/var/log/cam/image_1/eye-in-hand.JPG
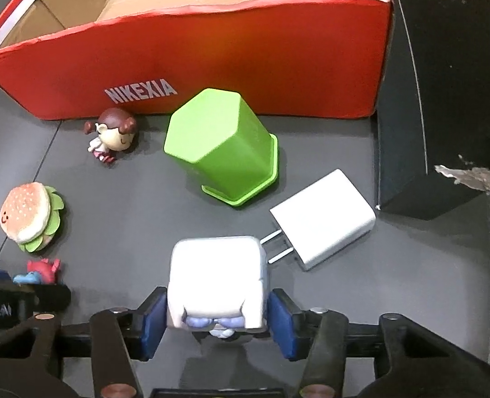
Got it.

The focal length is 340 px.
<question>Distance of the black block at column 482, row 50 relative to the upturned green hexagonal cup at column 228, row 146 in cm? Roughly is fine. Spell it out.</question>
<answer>fourteen centimetres</answer>
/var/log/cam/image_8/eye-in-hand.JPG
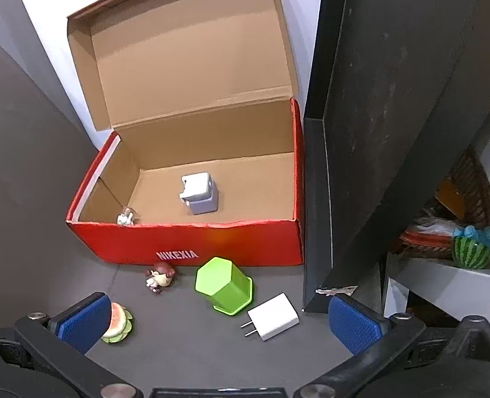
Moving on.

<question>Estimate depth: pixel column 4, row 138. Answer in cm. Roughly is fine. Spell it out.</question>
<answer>thirty-seven centimetres</answer>
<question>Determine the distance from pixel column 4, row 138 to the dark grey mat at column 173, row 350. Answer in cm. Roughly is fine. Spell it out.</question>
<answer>thirty-six centimetres</answer>
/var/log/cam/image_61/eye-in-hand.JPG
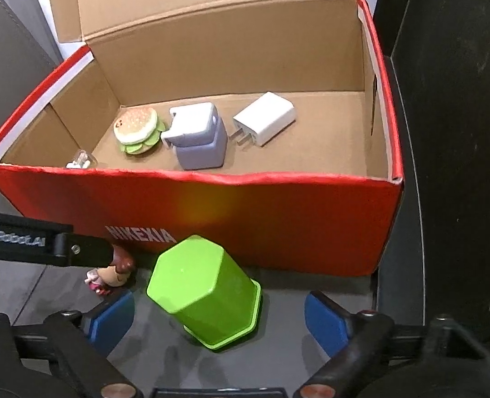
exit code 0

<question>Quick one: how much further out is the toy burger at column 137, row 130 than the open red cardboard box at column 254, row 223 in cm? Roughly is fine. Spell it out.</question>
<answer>thirteen centimetres</answer>
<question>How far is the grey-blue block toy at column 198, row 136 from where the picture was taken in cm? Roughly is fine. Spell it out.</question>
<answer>twenty-six centimetres</answer>
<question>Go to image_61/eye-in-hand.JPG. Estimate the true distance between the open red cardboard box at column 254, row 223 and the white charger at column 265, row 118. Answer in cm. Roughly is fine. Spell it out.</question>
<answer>fourteen centimetres</answer>
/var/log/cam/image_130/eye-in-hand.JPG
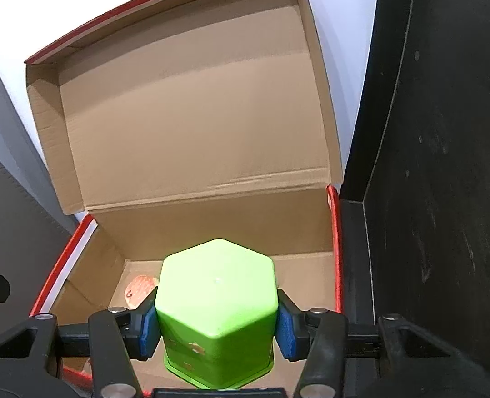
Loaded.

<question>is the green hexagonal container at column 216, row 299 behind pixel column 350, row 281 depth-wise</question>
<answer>no</answer>
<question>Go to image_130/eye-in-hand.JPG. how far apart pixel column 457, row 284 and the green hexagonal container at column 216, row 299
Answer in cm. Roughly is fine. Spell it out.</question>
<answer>fifteen centimetres</answer>
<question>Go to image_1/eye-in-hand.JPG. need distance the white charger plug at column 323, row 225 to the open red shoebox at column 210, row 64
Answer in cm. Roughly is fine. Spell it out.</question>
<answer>ten centimetres</answer>
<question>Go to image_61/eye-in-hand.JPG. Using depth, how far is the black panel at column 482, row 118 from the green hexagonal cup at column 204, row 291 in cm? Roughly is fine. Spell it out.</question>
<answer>eighteen centimetres</answer>
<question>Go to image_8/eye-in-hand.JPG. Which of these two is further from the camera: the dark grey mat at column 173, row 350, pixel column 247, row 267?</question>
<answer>pixel column 247, row 267</answer>
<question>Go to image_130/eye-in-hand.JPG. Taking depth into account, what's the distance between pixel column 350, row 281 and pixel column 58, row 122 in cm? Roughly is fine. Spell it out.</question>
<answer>thirty-eight centimetres</answer>
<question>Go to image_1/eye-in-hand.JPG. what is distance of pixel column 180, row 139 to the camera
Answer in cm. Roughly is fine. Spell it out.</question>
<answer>seventeen centimetres</answer>
